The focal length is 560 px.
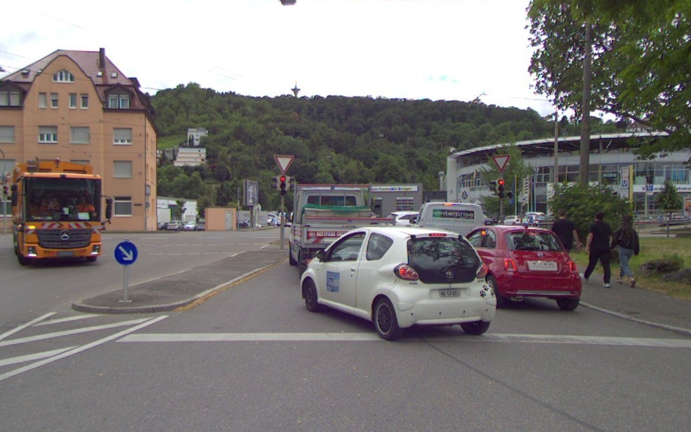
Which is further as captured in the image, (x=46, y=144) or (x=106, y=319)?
(x=46, y=144)

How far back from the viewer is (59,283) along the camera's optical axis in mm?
11933

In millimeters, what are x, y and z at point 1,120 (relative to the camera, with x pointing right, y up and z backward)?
(-33307, 8904, -51481)

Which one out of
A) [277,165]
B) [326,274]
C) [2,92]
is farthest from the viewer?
[2,92]

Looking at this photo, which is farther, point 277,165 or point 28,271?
point 277,165

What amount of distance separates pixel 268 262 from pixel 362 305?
9341 millimetres

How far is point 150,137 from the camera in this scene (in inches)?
2591

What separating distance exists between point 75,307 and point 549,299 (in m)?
8.84

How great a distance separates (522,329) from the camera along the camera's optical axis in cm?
862

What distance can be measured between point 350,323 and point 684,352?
4267 millimetres

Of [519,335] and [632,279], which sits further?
[632,279]

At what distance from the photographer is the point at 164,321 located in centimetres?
805

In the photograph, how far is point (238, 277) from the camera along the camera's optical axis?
1317 centimetres

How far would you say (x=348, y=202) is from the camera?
15148mm

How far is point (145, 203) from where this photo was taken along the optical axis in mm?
59540

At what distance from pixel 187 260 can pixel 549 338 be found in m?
12.1

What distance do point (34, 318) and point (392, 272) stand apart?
539 cm

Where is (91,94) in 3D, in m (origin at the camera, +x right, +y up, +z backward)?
(-24.94, 11.48, -53.23)

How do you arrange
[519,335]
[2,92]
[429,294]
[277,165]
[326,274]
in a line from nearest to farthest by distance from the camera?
[429,294] < [519,335] < [326,274] < [277,165] < [2,92]

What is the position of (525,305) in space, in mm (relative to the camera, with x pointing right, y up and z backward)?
(3299, -1599, -10913)

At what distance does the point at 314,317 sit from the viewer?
29.3ft

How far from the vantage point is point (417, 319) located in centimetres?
730

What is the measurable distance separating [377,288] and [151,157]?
63.1m
